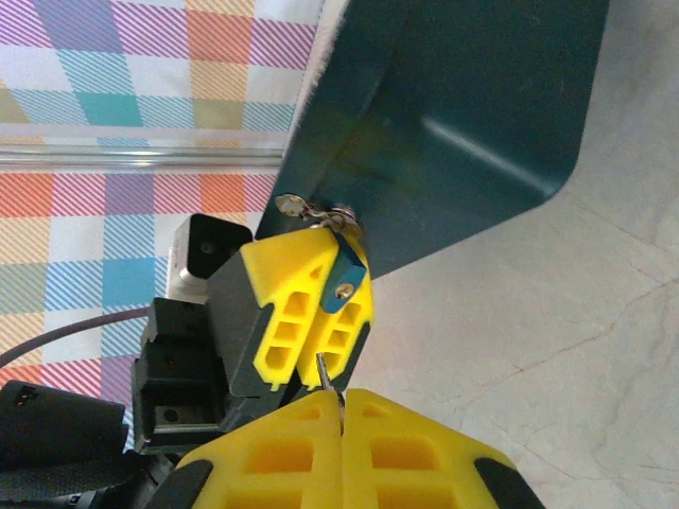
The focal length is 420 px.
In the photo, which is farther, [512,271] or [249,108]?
[249,108]

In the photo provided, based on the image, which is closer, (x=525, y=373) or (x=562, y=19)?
(x=562, y=19)

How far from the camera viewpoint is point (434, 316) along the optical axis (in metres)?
0.295

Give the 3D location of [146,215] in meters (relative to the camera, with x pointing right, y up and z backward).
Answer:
(-0.361, 0.077, -0.799)

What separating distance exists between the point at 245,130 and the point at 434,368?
651 millimetres

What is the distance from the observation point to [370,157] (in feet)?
0.413

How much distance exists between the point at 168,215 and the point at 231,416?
0.721m

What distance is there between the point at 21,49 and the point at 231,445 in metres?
0.720

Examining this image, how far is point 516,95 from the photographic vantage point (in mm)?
107

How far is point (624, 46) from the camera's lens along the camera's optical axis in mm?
153

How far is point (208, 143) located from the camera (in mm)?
832

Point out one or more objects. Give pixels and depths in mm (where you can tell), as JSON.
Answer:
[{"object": "thin metal key", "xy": [321, 370]}, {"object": "padlock", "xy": [344, 281], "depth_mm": 161}]

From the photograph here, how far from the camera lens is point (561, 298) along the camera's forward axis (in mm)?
186

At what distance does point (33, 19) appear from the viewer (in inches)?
20.82

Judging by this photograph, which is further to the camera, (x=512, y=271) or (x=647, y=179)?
(x=512, y=271)

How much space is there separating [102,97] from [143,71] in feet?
0.314

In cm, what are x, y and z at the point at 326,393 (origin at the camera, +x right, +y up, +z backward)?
(-0.2, -2.9, -8.7)

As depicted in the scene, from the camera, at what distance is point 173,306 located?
0.639ft
